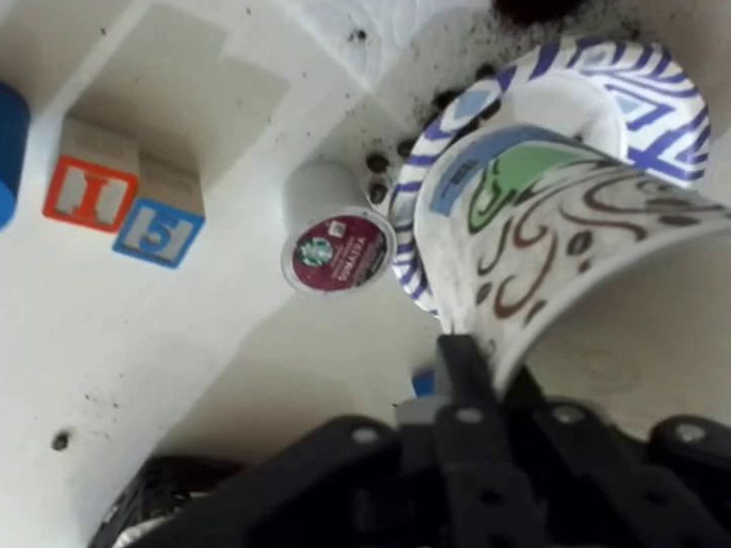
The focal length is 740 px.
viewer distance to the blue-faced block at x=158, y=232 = 12 in
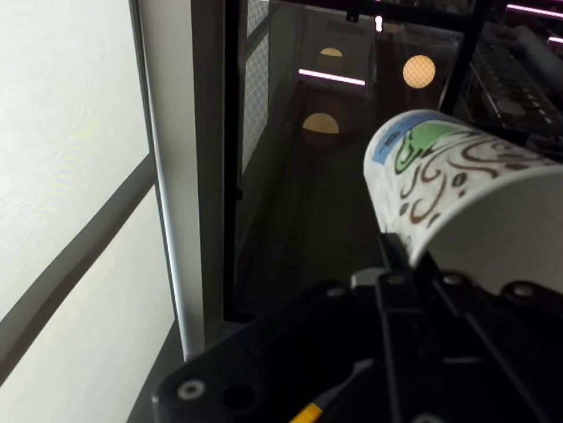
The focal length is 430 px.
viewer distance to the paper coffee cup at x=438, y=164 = 6 in
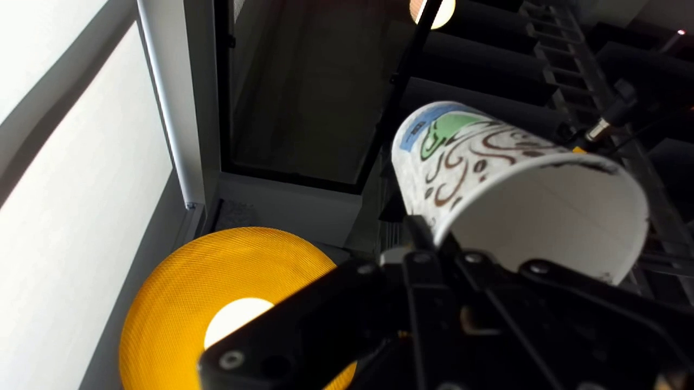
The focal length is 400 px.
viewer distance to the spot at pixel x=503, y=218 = 8 in
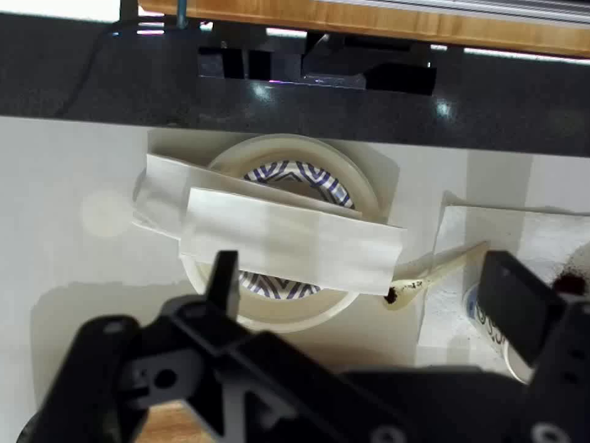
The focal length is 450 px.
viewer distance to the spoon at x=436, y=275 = 21 in
